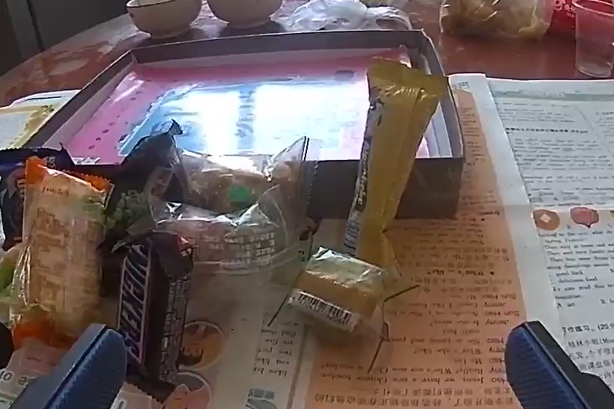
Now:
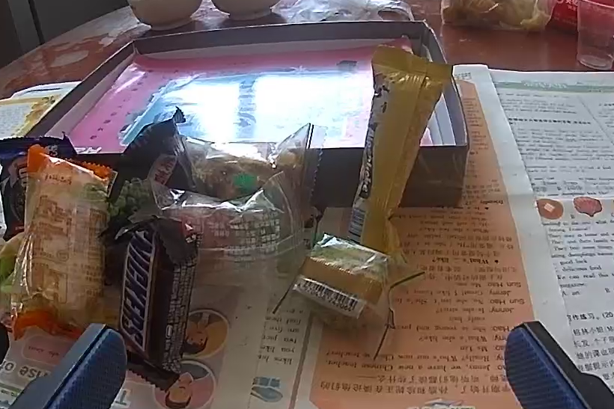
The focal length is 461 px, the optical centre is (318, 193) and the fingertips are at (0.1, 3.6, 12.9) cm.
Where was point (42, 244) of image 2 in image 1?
[39, 256]
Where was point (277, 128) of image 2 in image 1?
[274, 139]
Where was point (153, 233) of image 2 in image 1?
[149, 247]
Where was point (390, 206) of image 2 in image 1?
[385, 219]
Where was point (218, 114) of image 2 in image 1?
[216, 124]
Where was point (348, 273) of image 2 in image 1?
[343, 286]
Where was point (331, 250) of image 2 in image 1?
[326, 263]
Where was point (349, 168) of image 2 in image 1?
[345, 180]
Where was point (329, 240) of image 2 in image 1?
[324, 253]
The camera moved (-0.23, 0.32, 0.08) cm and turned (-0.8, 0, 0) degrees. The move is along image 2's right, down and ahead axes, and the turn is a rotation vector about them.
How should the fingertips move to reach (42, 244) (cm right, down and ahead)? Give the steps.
Same point in image 1: (39, 256)
Lens distortion: too large to triangulate
Depth: about 18.7 cm
Right of the camera: about -12.9 cm
Down from the camera: about 2.4 cm
From the fingertips = (right, down, depth) - fingertips = (-12.9, 2.4, 18.7) - (0.1, 3.6, 12.9) = (-13.0, -1.2, 5.8) cm
Would the fingertips close on that exact spot? no
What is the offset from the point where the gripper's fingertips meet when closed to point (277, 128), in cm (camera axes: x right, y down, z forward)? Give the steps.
Same point in image 1: (274, 139)
Lens distortion: small
With the camera's turn undone = (274, 139) rotated by (0.8, 0, 0) degrees = (274, 132)
Disparity in y = 132 - 128 = 4 px, too small to triangulate
Depth: about 32.0 cm
Right of the camera = (x - centre x) * depth / focal length = (277 - 318) * 32.0 / 461 = -2.8 cm
Down from the camera = (y - centre y) * depth / focal length = (128 - 193) * 32.0 / 461 = -4.5 cm
From the fingertips = (right, down, depth) - fingertips = (-2.8, -4.5, 32.0) - (0.1, 3.6, 12.9) = (-2.9, -8.1, 19.1) cm
Would the fingertips close on that exact spot? no
